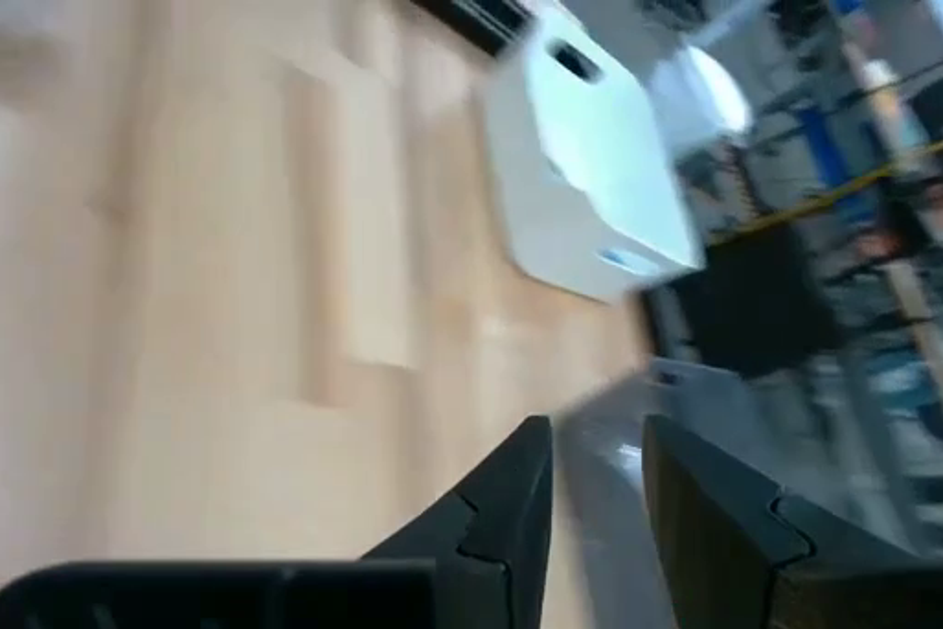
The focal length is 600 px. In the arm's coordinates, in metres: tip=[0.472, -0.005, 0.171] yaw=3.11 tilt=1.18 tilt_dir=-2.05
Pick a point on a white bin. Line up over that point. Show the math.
White bin: pixel (600, 236)
Where the gripper would land: (212, 592)
Gap right in the picture ≈ 0.145 m
Gap up in the picture ≈ 0.231 m
Picture right, in the arm's axes = (cos(yaw), sin(yaw)) = (cos(3.11), sin(3.11)) = (-1.000, 0.032)
Picture up, in the arm's axes = (-sin(yaw), cos(yaw)) = (-0.032, -1.000)
Move = gap right × picture right + gap up × picture up = 0.145 × (-1.000, 0.032) + 0.231 × (-0.032, -1.000) = (-0.152, -0.226) m
Goal = tip + move = (0.472, -0.005) + (-0.152, -0.226) = (0.320, -0.231) m
Length of the move = √((-0.152)² + (-0.226)²) = 0.272 m
Lined up before moving (within 0.02 m)? 0.272 ≥ 0.02, so no
